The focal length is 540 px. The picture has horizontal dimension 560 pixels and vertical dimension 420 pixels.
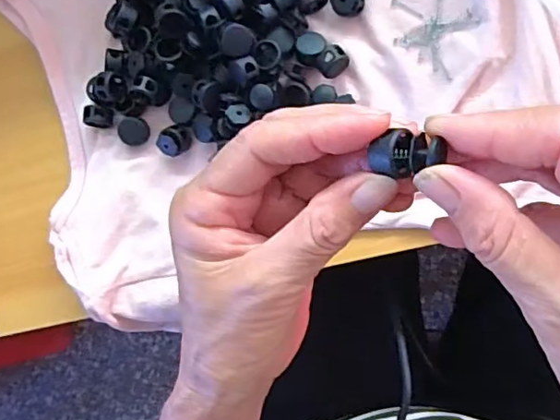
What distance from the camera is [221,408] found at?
230 millimetres

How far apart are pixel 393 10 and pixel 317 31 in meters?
0.04

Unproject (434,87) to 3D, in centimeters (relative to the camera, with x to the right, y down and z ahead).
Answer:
(8.5, -6.6, 29.0)

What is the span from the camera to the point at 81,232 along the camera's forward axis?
343mm

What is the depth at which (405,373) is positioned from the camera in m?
0.32

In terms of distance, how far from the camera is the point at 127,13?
1.039 feet

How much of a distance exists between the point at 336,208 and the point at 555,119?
7.5cm

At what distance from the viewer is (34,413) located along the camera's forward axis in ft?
3.23

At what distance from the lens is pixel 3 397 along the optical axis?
3.259 feet

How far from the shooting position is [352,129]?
0.18 m

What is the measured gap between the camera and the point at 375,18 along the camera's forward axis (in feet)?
0.98

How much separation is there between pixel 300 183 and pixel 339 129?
46 mm

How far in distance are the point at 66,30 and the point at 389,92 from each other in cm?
20.6

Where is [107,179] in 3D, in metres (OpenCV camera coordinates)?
(-0.103, -0.018, 0.343)

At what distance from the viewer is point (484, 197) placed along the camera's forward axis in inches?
6.24

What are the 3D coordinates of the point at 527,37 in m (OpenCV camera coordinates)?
(0.129, -0.089, 0.274)

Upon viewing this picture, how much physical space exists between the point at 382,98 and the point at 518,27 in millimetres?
79
